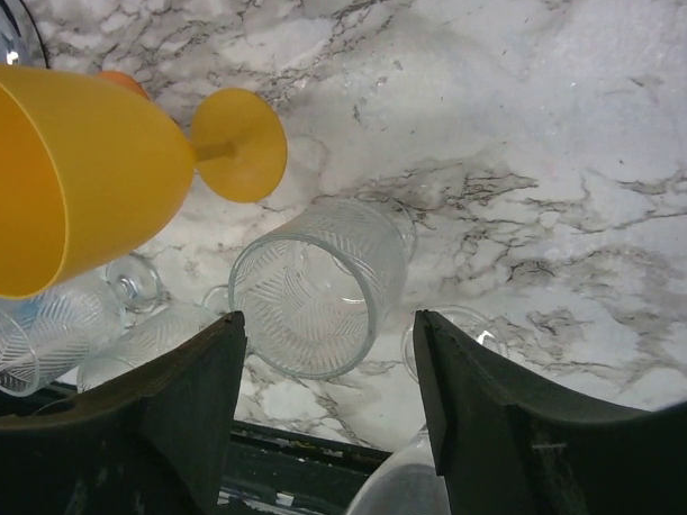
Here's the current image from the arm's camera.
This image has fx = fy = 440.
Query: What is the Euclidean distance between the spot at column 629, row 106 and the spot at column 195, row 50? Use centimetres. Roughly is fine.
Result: 26cm
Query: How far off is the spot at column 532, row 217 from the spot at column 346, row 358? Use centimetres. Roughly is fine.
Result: 14cm
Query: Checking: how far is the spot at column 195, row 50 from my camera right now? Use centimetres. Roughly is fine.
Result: 29cm
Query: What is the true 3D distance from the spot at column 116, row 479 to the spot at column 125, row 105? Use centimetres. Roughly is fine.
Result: 15cm
